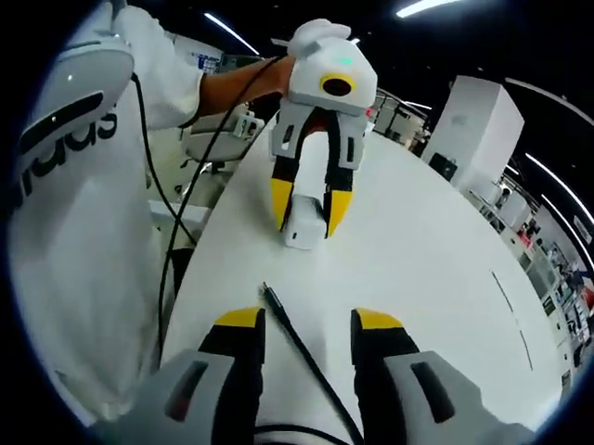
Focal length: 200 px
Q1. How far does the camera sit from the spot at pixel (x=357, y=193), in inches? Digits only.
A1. 13.9

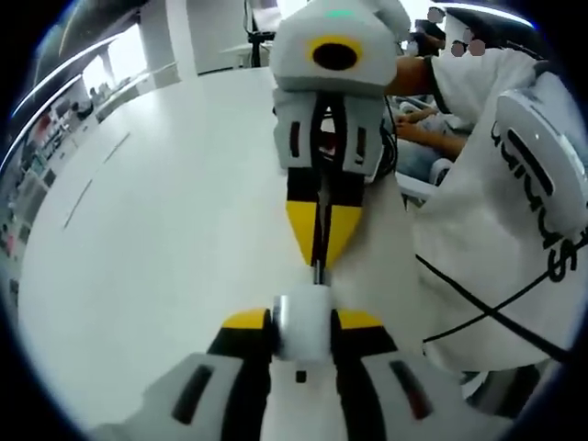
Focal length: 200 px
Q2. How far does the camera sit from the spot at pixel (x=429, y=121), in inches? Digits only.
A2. 24.2

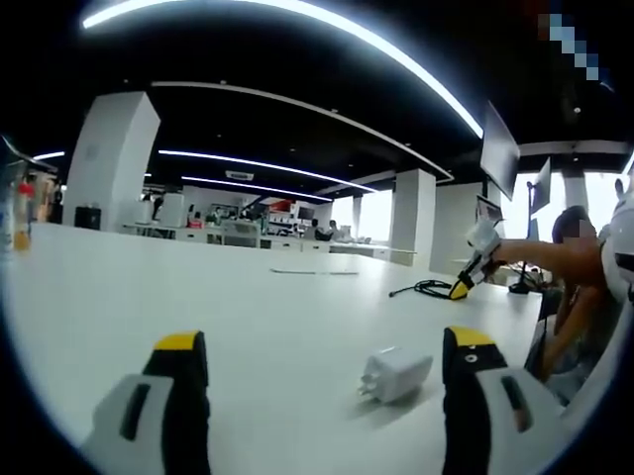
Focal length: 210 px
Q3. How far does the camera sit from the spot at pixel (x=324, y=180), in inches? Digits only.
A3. 228.3

